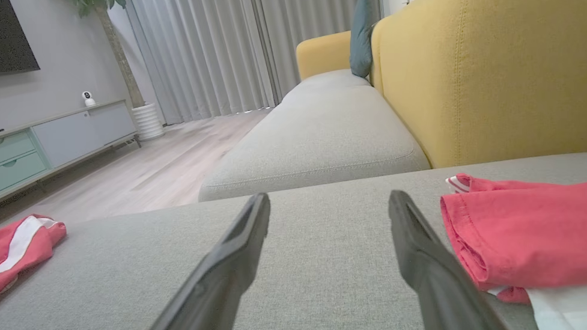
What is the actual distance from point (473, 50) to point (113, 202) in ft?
6.219

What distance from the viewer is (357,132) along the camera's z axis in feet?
2.476

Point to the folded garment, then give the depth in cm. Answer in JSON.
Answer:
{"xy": [571, 225], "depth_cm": 20.6}

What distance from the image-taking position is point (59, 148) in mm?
2328

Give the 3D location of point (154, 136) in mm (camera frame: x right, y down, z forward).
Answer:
(-1537, -310, 3472)

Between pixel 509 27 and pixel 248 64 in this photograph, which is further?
pixel 248 64

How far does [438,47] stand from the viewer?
1.751 ft

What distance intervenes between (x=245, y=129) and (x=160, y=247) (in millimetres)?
2582

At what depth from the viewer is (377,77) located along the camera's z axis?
5.472 ft

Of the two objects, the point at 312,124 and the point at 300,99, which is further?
the point at 300,99

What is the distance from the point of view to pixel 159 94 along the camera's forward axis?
411.2 cm

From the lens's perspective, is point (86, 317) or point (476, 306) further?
point (86, 317)

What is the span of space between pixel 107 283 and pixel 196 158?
1.994 m

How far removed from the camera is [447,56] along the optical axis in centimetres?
51.3

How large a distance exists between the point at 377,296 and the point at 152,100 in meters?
4.213

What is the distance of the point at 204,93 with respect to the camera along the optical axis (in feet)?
13.172

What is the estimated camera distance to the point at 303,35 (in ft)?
11.721

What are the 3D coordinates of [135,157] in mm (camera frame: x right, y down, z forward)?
(-1381, -60, 2753)
